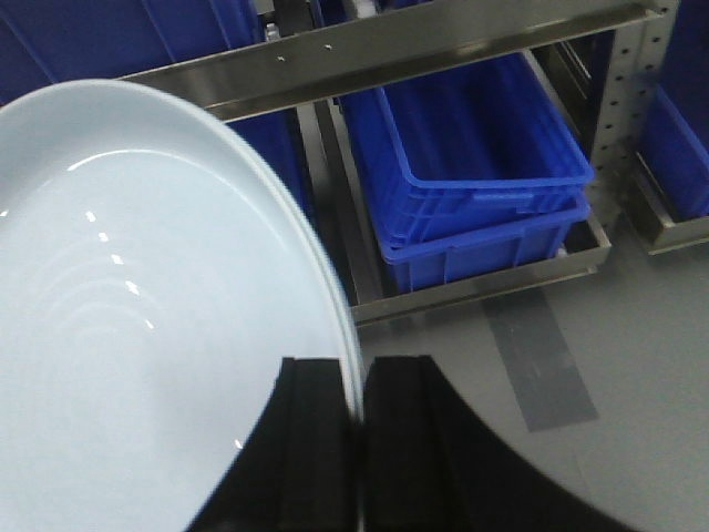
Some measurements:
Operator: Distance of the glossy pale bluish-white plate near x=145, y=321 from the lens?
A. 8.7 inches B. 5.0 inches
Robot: A. 8.7 inches
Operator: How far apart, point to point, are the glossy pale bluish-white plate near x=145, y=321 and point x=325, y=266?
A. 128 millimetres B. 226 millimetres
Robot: A. 128 millimetres
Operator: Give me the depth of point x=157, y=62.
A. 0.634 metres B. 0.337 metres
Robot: A. 0.634 metres
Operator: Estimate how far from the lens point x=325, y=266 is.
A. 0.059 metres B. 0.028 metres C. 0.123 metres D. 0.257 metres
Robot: C. 0.123 metres
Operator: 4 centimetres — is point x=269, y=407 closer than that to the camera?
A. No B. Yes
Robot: A. No
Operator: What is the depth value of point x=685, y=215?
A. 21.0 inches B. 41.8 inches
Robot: B. 41.8 inches
